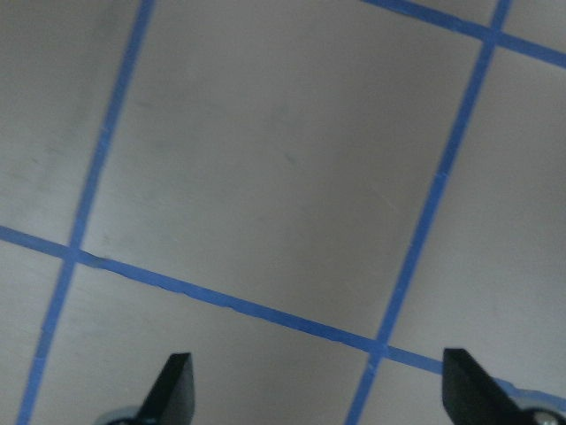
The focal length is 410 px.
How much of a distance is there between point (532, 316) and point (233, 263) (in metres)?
0.23

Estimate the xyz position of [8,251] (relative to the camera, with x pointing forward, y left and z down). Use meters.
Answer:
(0.303, 0.204, 0.028)

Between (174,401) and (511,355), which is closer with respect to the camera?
(174,401)

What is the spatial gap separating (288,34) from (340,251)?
0.520ft

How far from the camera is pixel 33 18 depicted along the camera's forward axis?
0.29m

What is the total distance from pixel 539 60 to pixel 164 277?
31.1cm

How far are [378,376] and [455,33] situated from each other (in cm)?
25.5

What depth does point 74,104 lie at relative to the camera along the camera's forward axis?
29.3 cm

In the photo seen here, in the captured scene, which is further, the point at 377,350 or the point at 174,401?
the point at 377,350

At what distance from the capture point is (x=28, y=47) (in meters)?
0.29

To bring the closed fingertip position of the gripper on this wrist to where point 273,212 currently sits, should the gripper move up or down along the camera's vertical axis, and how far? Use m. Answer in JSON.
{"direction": "up", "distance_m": 0.057}

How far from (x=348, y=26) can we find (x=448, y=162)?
0.12m

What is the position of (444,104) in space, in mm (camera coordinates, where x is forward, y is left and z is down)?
(292, -113, -77)

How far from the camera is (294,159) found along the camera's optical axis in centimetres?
29.6

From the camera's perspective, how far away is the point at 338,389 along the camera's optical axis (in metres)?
0.31

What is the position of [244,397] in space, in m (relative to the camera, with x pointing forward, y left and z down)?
(0.312, 0.031, 0.140)

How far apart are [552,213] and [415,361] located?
148mm

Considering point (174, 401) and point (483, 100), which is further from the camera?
point (483, 100)

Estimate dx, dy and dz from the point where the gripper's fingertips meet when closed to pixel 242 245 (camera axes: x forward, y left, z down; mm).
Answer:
(142, 43, -33)

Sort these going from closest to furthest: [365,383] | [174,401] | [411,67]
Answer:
[174,401], [411,67], [365,383]

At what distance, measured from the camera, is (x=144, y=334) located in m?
0.31

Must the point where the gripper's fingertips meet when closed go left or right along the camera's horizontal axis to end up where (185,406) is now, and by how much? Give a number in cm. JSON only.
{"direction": "left", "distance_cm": 4.4}

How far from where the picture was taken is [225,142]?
0.29 metres

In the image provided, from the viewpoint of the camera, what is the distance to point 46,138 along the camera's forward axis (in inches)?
11.63

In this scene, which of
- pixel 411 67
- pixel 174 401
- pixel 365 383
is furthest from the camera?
pixel 365 383

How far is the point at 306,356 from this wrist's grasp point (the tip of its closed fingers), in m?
0.16

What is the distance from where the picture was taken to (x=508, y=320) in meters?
0.31
